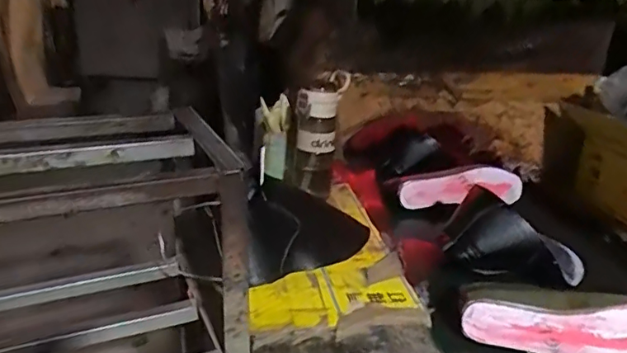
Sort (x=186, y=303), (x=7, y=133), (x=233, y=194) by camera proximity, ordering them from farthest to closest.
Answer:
(x=186, y=303) > (x=7, y=133) > (x=233, y=194)

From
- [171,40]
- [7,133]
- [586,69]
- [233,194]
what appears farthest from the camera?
[171,40]

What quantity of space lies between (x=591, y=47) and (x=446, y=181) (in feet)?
1.315

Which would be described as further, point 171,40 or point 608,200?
point 171,40

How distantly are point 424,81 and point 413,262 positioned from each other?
34.1 centimetres

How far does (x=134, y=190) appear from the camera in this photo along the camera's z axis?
449 millimetres

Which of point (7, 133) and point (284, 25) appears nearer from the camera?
point (7, 133)

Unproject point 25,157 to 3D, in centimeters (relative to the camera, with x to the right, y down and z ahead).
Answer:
(-27.2, -1.8, 49.8)

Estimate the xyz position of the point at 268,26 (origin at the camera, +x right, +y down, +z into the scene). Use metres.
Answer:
(-0.087, -0.291, 1.024)

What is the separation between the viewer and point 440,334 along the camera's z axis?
676mm

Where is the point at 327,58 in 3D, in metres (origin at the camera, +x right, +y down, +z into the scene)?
(0.027, -0.221, 0.987)

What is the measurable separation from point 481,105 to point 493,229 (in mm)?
336

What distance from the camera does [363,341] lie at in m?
0.628

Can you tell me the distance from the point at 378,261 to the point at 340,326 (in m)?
0.174

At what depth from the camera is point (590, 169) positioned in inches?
40.48

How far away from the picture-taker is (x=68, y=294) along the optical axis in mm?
676

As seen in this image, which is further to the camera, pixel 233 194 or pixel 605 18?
pixel 605 18

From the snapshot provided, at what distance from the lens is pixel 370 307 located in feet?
2.256

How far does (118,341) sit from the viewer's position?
619 mm

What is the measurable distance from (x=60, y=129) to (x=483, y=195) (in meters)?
0.609

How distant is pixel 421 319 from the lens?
0.679 m

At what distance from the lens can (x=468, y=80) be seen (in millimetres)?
995

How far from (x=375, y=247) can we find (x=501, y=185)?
333mm
